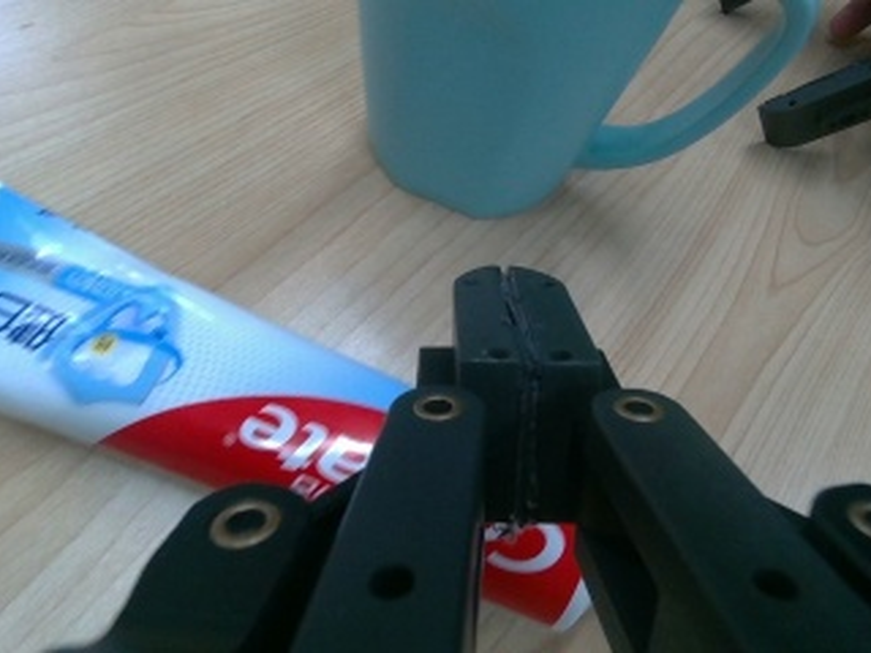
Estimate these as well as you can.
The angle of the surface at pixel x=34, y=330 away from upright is 80 deg.
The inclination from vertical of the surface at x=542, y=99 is 5 deg.
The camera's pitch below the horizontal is 63 deg.
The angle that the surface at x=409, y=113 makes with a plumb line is 5 deg.
